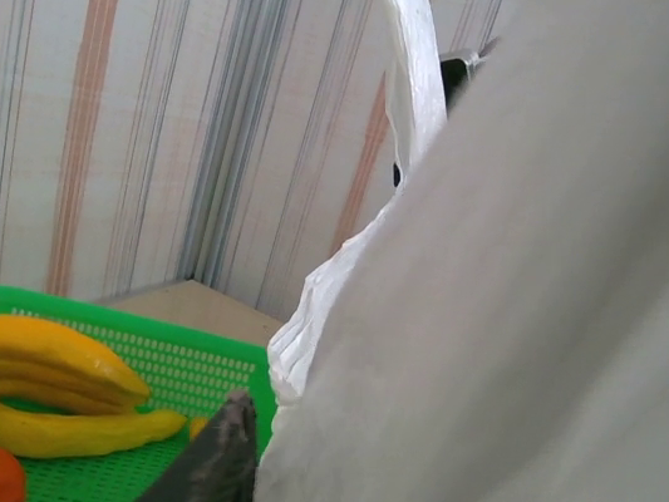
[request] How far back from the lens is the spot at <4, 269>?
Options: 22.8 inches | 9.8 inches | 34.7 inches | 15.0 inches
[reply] 22.8 inches
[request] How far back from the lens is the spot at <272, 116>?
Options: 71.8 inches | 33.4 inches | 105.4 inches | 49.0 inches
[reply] 33.4 inches
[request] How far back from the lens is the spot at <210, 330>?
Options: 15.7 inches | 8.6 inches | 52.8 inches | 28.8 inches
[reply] 28.8 inches
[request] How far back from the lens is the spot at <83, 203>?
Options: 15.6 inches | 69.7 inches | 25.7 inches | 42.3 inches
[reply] 25.7 inches
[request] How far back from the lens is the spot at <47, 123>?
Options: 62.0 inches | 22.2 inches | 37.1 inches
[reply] 22.2 inches
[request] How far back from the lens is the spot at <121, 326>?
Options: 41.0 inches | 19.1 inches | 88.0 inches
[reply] 19.1 inches
